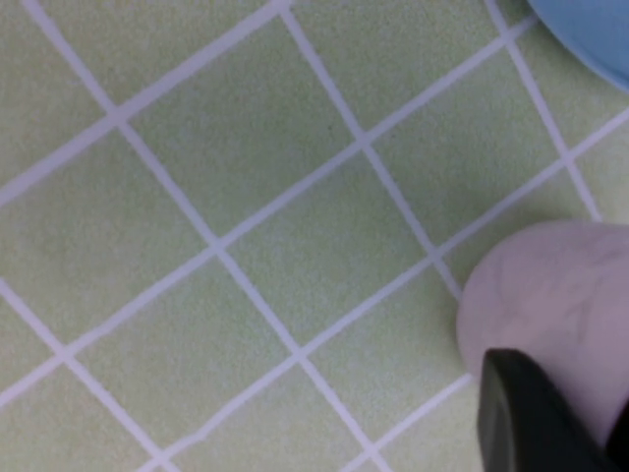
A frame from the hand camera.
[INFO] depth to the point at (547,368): 107 millimeters
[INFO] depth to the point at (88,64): 148 millimeters
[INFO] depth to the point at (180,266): 160 millimeters
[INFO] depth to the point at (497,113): 179 millimeters
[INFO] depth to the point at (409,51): 170 millimeters
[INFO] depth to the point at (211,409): 169 millimeters
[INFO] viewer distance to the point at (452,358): 185 millimeters
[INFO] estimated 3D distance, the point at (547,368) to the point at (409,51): 100 millimeters
